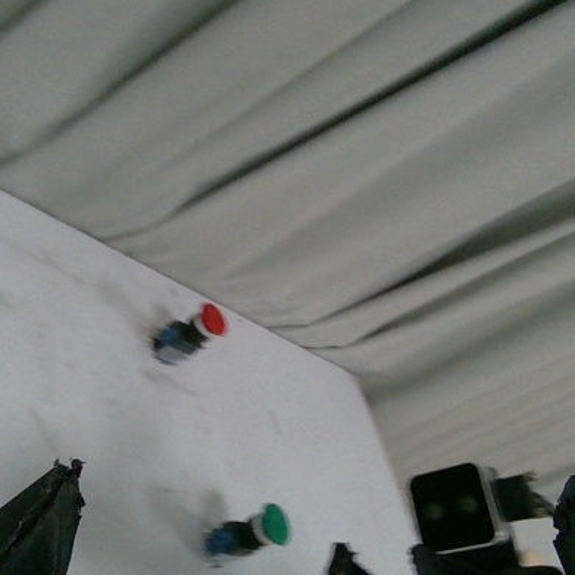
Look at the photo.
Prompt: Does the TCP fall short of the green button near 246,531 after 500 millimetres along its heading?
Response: no

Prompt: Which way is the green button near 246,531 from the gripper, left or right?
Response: left

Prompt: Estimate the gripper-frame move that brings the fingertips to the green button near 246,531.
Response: 19 millimetres left, 330 millimetres down, 289 millimetres forward

